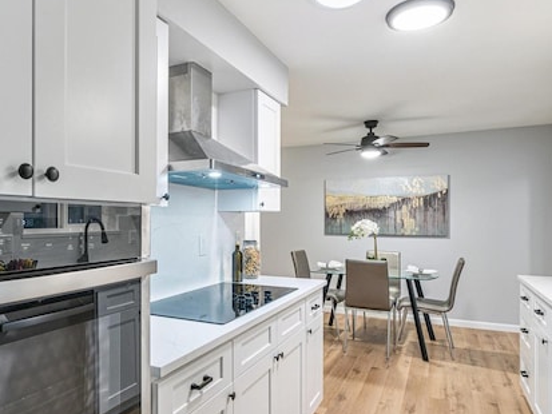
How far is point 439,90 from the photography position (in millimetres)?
3706

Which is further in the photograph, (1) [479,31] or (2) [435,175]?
(2) [435,175]

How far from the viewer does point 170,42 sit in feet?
6.41

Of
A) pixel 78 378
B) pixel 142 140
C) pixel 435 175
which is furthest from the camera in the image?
pixel 435 175

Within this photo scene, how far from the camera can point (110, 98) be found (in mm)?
979

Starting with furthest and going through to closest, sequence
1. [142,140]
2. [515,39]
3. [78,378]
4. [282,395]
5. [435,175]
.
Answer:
[435,175], [515,39], [282,395], [142,140], [78,378]

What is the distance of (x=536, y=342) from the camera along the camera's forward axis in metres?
2.79

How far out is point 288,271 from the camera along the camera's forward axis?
6.28 meters

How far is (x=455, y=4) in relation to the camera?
2.22 meters

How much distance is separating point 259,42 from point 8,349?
2287mm

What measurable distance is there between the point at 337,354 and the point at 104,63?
386 centimetres

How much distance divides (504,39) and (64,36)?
2679mm

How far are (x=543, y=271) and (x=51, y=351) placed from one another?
5644 millimetres

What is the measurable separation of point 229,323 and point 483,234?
15.2 ft

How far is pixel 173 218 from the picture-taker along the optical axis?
230 centimetres

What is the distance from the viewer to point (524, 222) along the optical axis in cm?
525

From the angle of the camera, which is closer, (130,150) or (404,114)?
(130,150)

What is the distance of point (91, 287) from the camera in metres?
0.92

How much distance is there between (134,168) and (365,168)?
16.8 ft

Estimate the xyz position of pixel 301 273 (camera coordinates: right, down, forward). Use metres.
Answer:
(0.28, 0.77, 4.84)

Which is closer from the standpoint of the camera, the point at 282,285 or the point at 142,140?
the point at 142,140

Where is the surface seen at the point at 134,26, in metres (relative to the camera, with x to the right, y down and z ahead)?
(-0.38, -0.48, 1.06)

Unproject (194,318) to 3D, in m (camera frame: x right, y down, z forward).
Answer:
(-0.35, 0.48, 1.73)
